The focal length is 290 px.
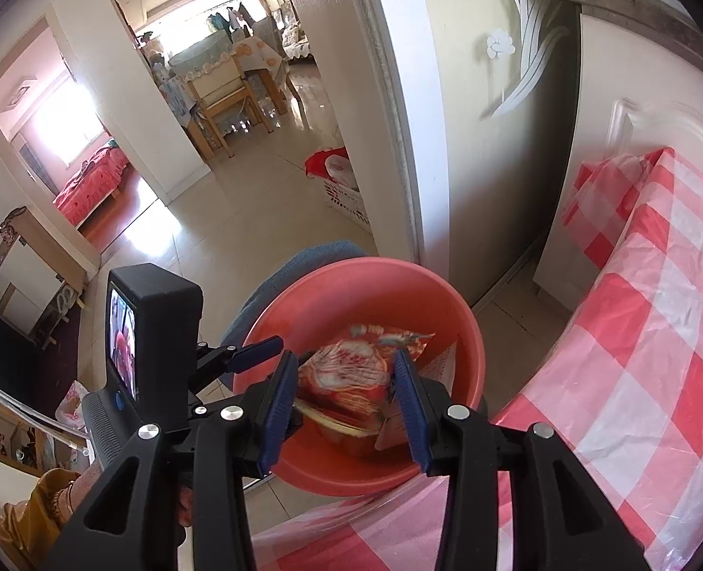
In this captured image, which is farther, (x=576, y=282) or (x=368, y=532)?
(x=576, y=282)

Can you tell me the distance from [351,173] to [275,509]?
1076 millimetres

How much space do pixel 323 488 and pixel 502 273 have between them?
0.74m

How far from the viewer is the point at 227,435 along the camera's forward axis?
0.07 metres

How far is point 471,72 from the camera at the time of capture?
0.870 ft

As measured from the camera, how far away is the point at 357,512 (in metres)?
0.12

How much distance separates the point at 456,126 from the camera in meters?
0.31

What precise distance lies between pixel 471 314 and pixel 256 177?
1621mm

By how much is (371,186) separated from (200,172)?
188.4cm

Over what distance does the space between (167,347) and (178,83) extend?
2.14 m

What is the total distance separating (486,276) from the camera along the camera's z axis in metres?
0.68

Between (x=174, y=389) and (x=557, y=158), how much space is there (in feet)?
2.70

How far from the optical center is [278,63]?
1.81 metres

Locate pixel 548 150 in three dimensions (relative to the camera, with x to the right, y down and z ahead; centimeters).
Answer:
(44.2, -30.0, 48.8)

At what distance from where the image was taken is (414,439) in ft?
0.26

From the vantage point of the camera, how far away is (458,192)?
0.40 meters

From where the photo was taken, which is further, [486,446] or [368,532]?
[368,532]

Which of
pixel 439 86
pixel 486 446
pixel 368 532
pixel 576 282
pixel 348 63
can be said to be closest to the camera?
pixel 486 446

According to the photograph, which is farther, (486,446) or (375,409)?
(375,409)

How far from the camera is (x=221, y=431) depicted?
0.217 ft

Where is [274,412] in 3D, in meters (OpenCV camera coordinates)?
(-0.023, 0.039, 0.081)

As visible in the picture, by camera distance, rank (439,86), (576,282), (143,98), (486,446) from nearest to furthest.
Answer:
(486,446) < (439,86) < (576,282) < (143,98)

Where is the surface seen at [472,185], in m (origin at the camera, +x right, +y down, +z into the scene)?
(0.190, -0.156, 0.409)
